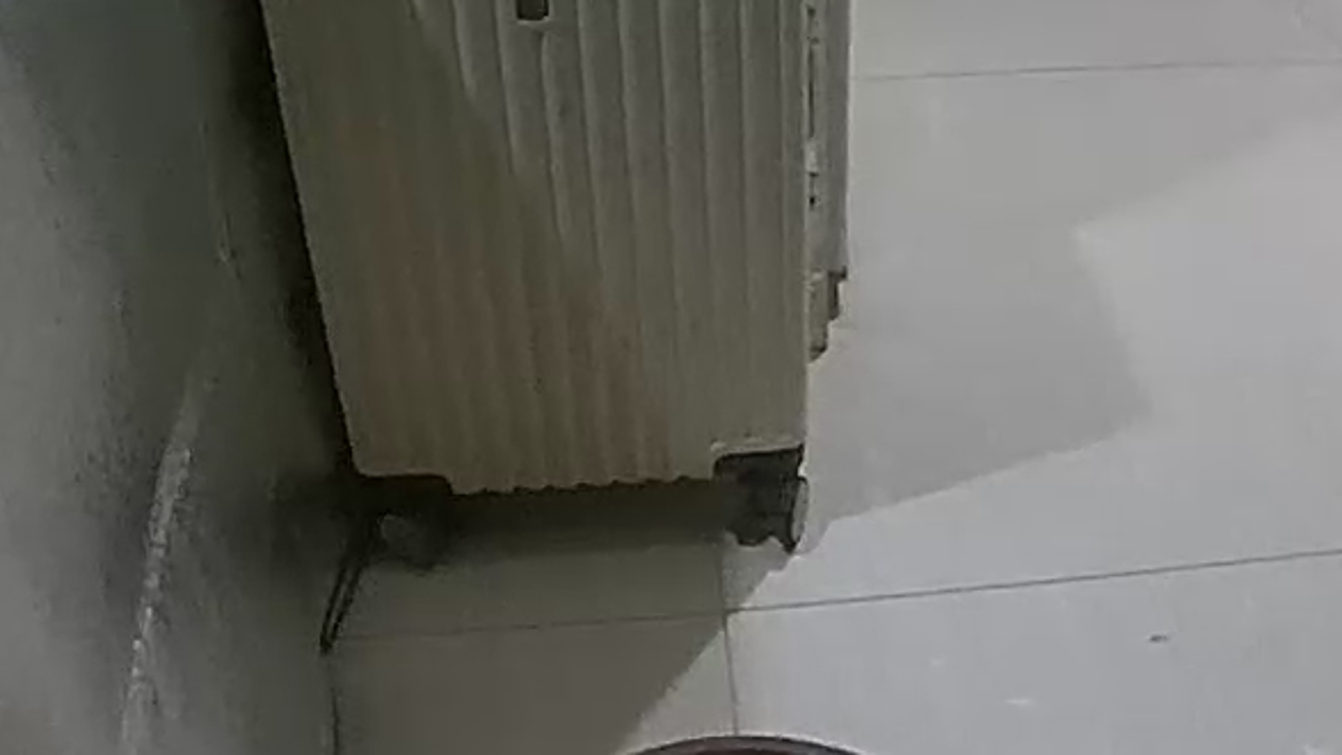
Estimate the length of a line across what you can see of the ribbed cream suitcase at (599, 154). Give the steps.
Actual span ≈ 34.3 cm
Opposite edges: (293, 160), (814, 150)
Span in pixels = √((814 - 293)² + (160 - 150)²) = 521 px
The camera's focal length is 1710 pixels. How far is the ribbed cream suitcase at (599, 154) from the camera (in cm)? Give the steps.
Distance = focal length · actual span / span in pixels = 1710 · 34.3 / 521 = 112.6 cm
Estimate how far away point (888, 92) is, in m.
1.844
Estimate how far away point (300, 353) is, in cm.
116.8
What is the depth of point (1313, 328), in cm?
149.3
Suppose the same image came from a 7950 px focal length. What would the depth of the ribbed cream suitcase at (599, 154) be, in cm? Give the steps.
Distance = focal length · actual span / span in pixels = 7950 · 34.3 / 521 = 523.4 cm
